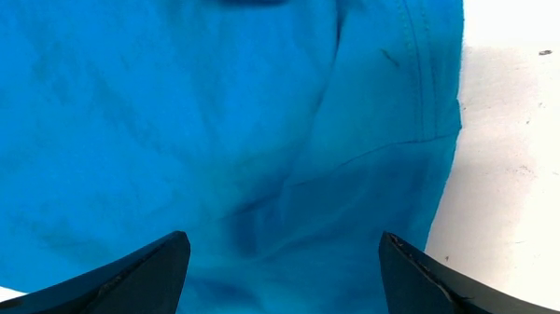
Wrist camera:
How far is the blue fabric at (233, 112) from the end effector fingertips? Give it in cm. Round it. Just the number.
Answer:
6
